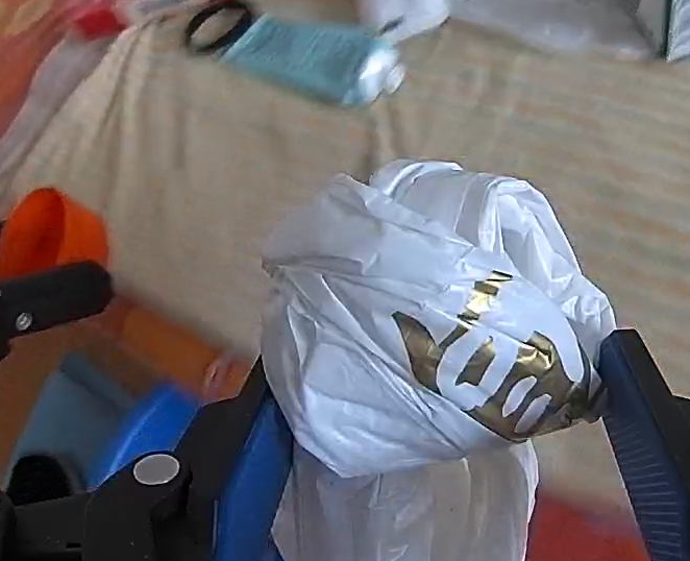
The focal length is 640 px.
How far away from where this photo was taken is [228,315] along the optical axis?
25.6cm

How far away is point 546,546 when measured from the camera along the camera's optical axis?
0.183 m

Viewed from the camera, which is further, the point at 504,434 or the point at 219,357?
the point at 219,357

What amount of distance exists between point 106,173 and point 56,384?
1.465 ft

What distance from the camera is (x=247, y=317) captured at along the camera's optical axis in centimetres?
25.2

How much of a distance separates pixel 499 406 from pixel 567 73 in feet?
0.620

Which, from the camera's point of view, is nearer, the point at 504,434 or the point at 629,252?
the point at 504,434

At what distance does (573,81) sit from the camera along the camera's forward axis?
24.0cm

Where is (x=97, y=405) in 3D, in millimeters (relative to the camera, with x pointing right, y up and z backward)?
(-271, -140, -655)

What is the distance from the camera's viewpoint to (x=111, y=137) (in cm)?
33.0

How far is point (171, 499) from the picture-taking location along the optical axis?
0.080 meters

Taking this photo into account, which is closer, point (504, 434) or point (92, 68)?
point (504, 434)

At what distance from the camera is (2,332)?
0.560ft

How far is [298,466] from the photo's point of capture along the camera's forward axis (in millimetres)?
120

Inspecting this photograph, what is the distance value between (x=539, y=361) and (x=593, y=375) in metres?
0.015

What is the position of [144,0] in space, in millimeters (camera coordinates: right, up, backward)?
(-124, 158, -339)

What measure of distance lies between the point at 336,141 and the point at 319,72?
0.120 ft

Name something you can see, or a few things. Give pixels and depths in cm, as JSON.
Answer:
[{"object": "crumpled white plastic bag", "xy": [427, 312], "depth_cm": 9.7}]
